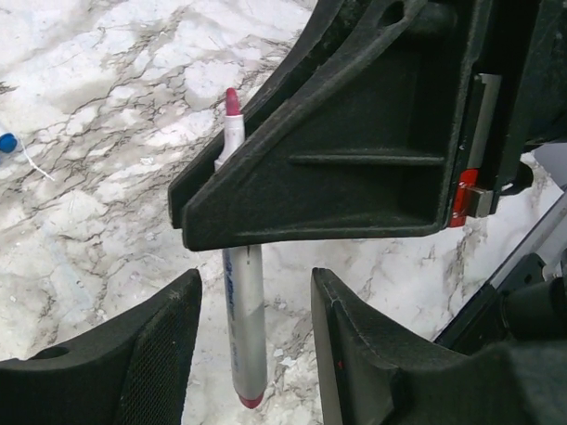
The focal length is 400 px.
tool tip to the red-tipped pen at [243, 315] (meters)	0.021
